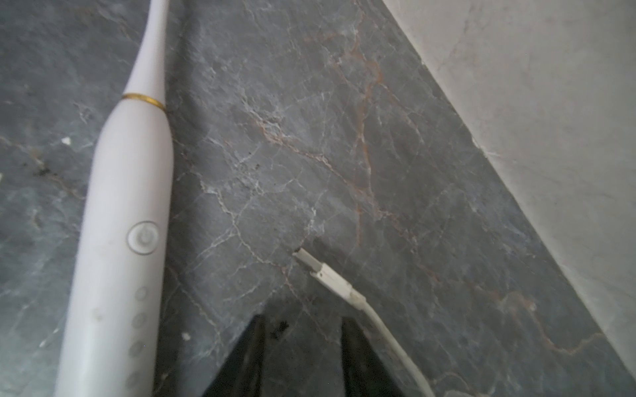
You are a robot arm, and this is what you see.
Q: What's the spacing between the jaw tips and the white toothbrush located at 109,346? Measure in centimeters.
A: Around 6.7 cm
